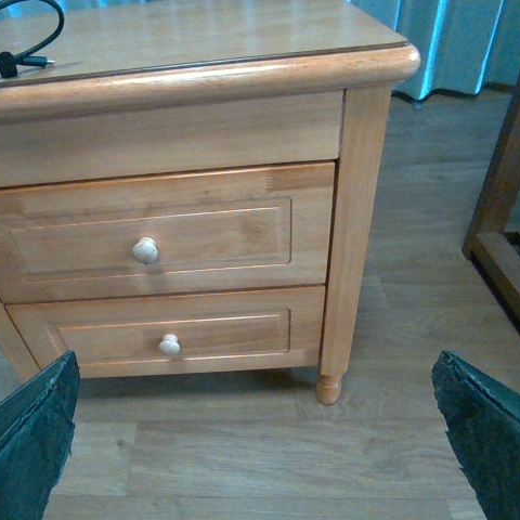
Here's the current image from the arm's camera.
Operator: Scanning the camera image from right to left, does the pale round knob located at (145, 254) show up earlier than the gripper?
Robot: No
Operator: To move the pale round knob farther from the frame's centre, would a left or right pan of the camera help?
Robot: Right
